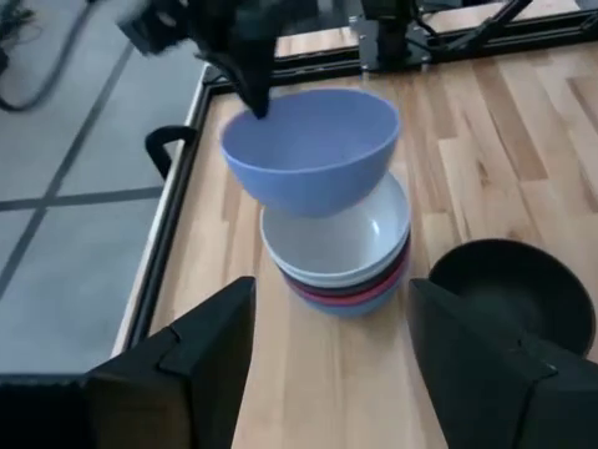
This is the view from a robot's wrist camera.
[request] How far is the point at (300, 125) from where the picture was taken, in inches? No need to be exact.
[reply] About 16 in.
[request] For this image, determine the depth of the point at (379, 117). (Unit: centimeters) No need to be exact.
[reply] About 38 cm.
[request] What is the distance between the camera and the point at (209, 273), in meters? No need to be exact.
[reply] About 0.56 m.
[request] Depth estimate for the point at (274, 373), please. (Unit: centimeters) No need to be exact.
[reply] About 46 cm.
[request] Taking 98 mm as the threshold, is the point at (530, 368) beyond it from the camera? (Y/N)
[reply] N.
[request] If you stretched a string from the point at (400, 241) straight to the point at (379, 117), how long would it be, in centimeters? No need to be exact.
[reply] About 12 cm.
